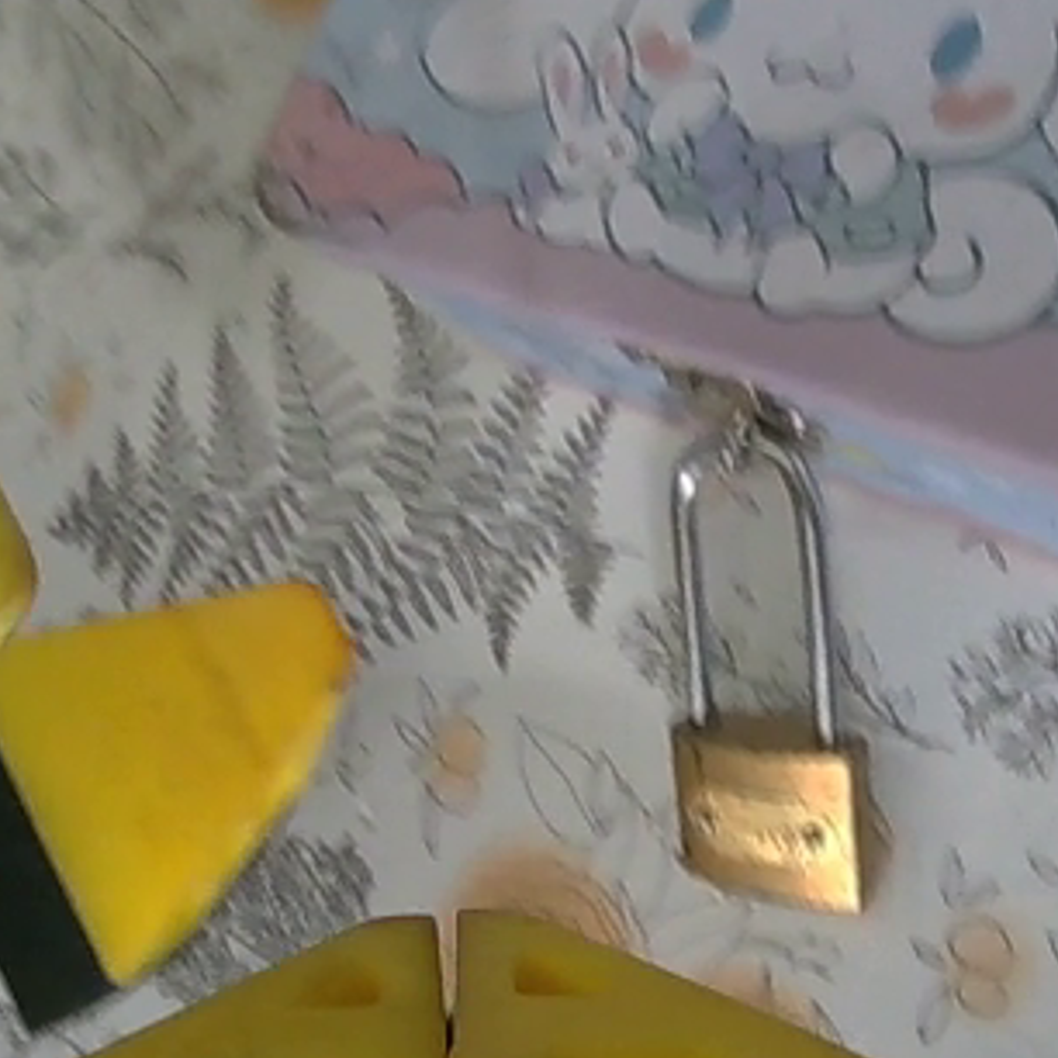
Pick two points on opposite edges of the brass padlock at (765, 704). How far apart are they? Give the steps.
Actual size ≈ 7.5 cm
Edges: (735, 424), (788, 905)
Apparent size = √((788 - 735)² + (905 - 424)²) = 484 px
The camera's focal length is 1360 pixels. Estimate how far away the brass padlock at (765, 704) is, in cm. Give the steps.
Distance from the camera = focal length · actual size / apparent size = 1360 · 7.5 / 484 = 21.1 cm
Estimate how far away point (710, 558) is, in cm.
24.0
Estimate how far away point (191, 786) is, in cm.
19.8
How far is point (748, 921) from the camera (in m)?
0.218
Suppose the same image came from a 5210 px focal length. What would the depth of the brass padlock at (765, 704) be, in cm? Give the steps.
Distance from the camera = focal length · actual size / apparent size = 5210 · 7.5 / 484 = 80.7 cm
